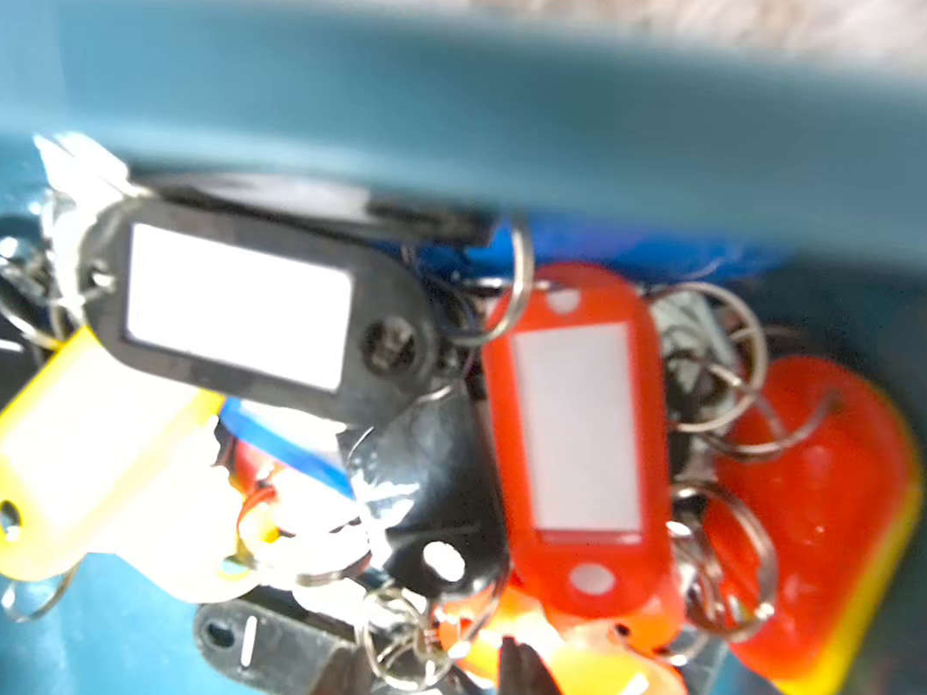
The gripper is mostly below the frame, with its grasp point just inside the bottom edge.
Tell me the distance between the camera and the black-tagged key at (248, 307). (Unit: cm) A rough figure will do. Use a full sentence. Looking through the camera, the black-tagged key at (248, 307) is about 7 cm away.
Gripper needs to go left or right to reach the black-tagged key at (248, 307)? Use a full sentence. In the photo, the black-tagged key at (248, 307) is found to the left of the gripper.
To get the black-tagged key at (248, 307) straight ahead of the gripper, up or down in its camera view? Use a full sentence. In the camera picture, the jaws need to travel toward the black-tagged key at (248, 307) by going up.
